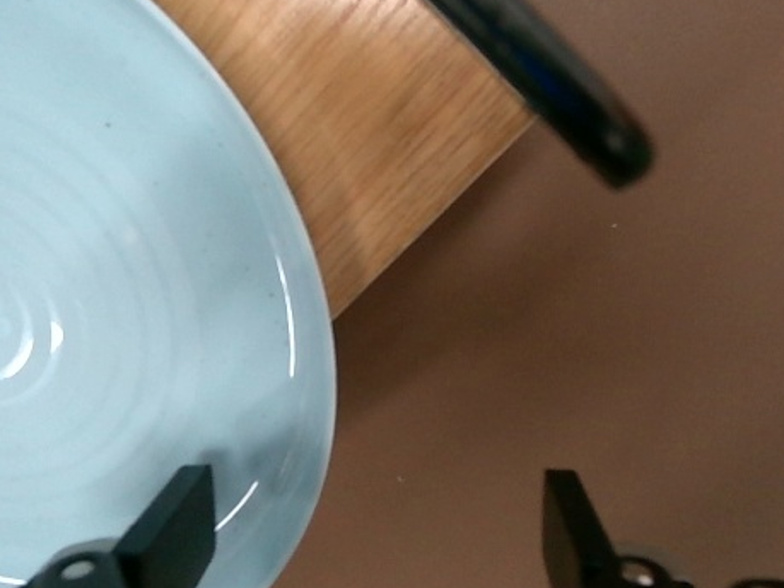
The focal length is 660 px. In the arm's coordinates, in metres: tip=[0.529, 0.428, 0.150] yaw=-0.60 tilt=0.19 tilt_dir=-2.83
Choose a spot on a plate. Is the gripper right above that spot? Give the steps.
Plate: at (103, 311)
Going straight down, the gripper lands at: (440, 292)
Offset right in the image ≈ -0.064 m
Offset up in the image ≈ 0.048 m, ignoring height (the point only appears below the landing spot because of the viewpoint)
Image right, in the arm's axes = (cos(yaw), sin(yaw)) = (cos(-0.60), sin(-0.60)) = (0.825, -0.565)
Image up, in the arm's axes = (-sin(yaw), cos(yaw)) = (0.565, 0.825)
Move = offset right × image right + offset up × image up = -0.064 × (0.825, -0.565) + 0.048 × (0.565, 0.825) = (-0.026, 0.076) m
Target = tip + move = (0.529, 0.428) + (-0.026, 0.076) = (0.503, 0.504) m
Length of the move = √((-0.026)² + 0.076²) = 0.080 m
Lined up (within 0.02 m)? 0.080 ≥ 0.02, so no
